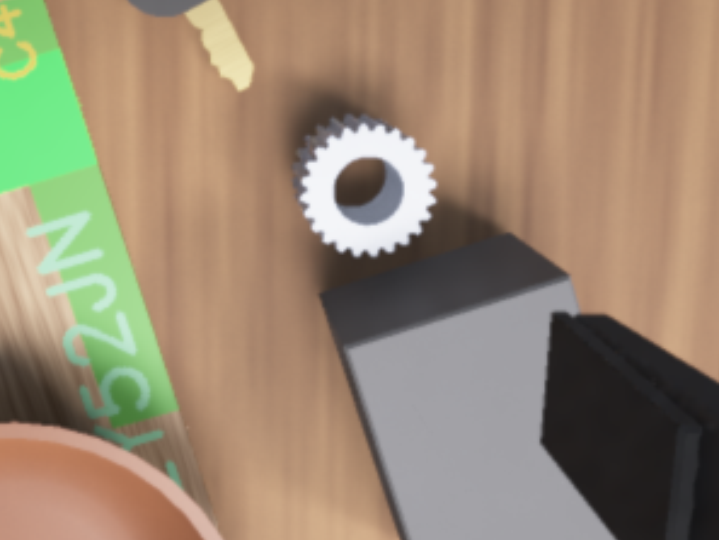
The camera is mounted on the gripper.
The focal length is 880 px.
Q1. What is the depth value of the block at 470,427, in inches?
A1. 6.9 inches

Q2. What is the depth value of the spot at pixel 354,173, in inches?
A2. 7.4 inches

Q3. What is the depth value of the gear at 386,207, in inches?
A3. 7.2 inches

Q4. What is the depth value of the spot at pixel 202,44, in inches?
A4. 6.8 inches

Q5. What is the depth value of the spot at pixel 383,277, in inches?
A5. 7.6 inches

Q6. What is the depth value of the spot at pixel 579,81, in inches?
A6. 7.5 inches

